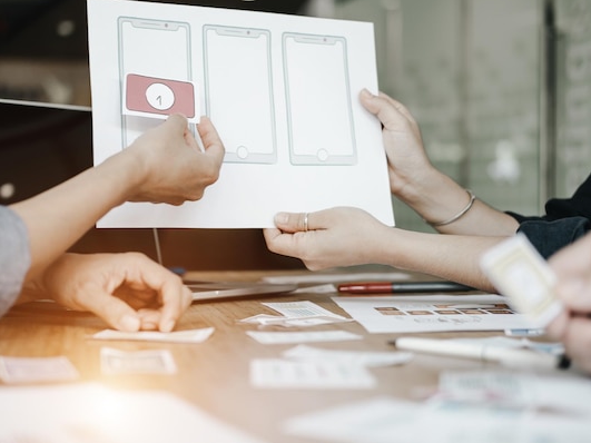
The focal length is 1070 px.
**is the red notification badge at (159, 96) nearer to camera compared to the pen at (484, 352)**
Nope.

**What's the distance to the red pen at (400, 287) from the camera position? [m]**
1.088 m.

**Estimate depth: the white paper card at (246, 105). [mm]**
1021 mm.

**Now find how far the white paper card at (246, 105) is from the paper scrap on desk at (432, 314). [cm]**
26.5 cm.

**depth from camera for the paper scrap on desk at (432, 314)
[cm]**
94.0 cm.

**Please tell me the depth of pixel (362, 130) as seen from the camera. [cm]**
106.3 cm.

